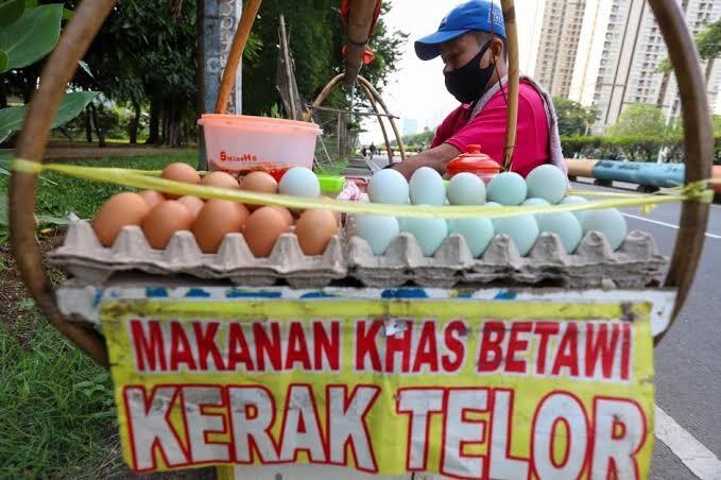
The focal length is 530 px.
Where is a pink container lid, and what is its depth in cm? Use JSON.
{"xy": [257, 122], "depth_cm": 75.8}
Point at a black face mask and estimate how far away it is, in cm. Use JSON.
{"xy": [469, 78], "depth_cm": 109.8}
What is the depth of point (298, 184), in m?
0.56
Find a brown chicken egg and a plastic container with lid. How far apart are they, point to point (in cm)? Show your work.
Brown chicken egg: pixel (218, 223), depth: about 49.9 cm
Plastic container with lid: pixel (258, 143), depth: about 77.2 cm
Difference across the image: about 12.6 cm
Depth difference = 77.2 - 49.9 = 27.3 cm
Straight-line distance = sqrt(difference across the image^2 + depth difference^2) = sqrt(12.6^2 + 27.3^2) = 30.1 cm
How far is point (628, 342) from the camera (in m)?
0.50
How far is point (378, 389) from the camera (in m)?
0.50
